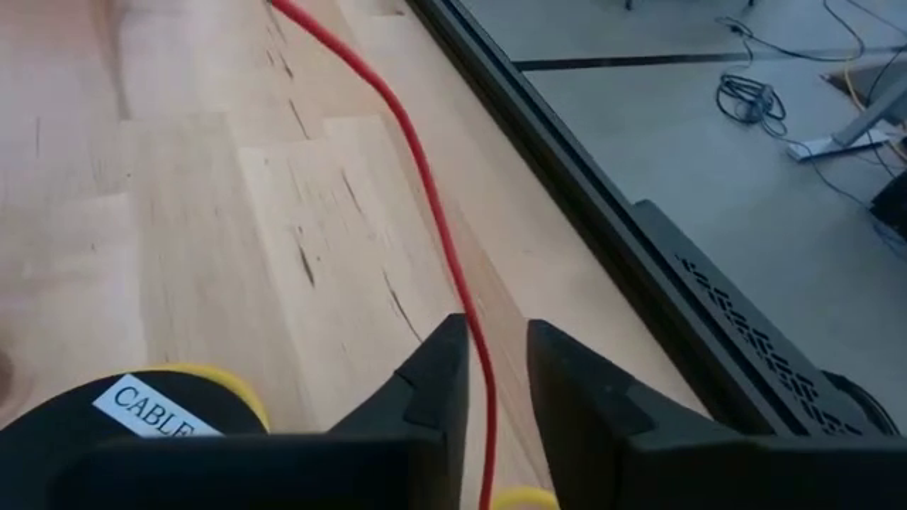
What's the camera depth reading for the black frame rail near (595, 213) in millimetres? Digits only. -> 212
If the jaws kept going straight ahead, would they pass within 30 mm of the black frame rail near (595, 213)? -> No
In which lateral direction, left or right, does the spool near (135, 411) sit relative to the gripper? -> left
What is the vertical displacement of the spool near (135, 411) from the gripper axis in the gripper frame in millimetres? -> down: 15
